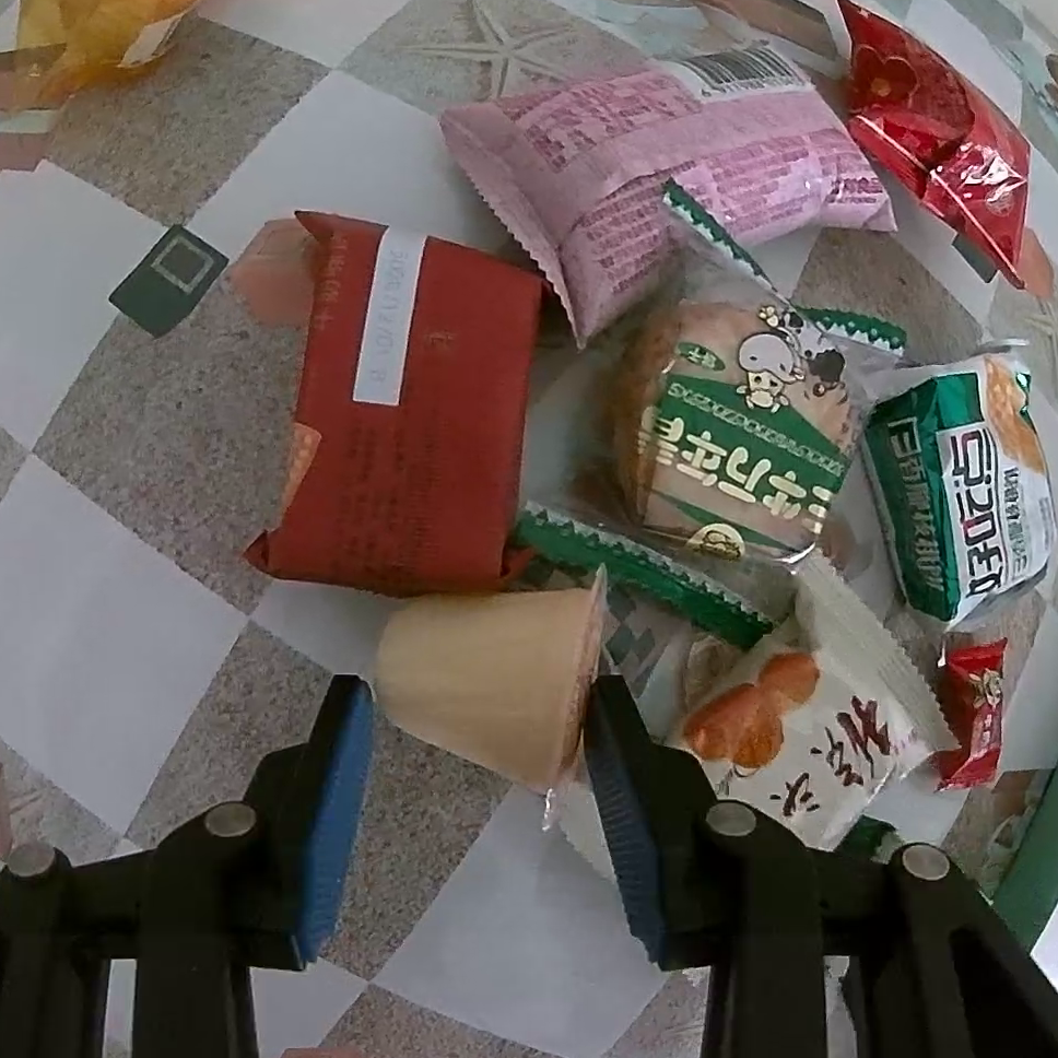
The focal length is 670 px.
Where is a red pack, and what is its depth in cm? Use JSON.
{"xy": [410, 396], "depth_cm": 11.5}
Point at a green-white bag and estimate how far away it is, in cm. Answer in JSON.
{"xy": [967, 483], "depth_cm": 12.5}
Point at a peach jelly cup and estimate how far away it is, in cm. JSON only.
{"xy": [492, 685], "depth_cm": 11.1}
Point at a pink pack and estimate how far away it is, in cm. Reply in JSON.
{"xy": [661, 166], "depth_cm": 11.4}
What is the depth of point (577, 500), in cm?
14.2
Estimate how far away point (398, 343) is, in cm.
11.5
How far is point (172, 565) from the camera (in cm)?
13.2
